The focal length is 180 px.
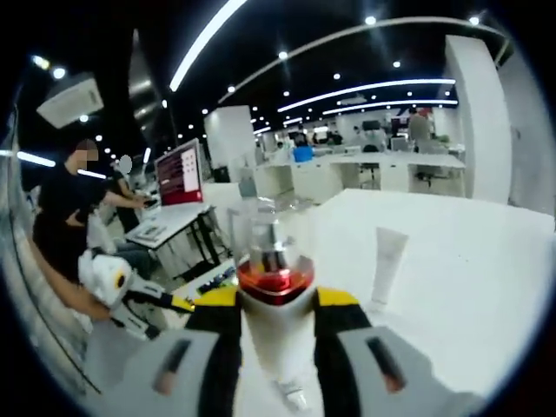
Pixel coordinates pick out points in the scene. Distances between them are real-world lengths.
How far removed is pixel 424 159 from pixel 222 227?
277.5cm

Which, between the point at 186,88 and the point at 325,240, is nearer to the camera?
the point at 325,240

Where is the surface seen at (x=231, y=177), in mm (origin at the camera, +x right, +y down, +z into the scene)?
(-1215, -769, 4579)

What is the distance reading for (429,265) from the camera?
34.3 centimetres

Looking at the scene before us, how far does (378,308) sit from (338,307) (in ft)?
1.017

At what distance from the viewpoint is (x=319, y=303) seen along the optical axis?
0.273ft

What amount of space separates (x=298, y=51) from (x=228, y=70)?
1.391 meters

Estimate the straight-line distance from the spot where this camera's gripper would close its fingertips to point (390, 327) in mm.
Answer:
290

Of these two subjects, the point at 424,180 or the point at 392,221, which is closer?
the point at 392,221

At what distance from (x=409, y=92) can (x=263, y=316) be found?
6670mm

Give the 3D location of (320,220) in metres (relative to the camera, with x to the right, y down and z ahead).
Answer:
(0.180, 0.056, 0.770)

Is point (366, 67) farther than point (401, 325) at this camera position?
Yes

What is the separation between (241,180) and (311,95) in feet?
10.906

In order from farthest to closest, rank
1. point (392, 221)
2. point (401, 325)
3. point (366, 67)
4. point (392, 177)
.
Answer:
point (366, 67) → point (392, 177) → point (392, 221) → point (401, 325)

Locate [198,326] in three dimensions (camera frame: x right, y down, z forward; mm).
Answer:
(-34, 51, 60)

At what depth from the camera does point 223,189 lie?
2.033 metres

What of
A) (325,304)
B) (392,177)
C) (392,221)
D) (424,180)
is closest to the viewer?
(325,304)

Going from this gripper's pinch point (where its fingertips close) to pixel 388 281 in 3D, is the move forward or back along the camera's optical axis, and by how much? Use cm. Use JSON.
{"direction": "forward", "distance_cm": 12.4}

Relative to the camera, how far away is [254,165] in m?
3.975

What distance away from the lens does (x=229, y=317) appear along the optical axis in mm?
71

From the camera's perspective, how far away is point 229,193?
2077mm

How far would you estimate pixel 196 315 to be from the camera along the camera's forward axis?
2.69 inches

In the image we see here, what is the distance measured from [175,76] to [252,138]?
302.6 cm

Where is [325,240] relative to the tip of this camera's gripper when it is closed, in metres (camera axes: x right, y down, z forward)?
(0.151, 0.059, 0.481)

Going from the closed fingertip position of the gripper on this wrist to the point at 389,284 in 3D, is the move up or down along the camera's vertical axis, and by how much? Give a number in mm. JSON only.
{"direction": "down", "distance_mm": 79}

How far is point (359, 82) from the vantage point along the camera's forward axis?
3652 millimetres

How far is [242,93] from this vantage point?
156.51 inches
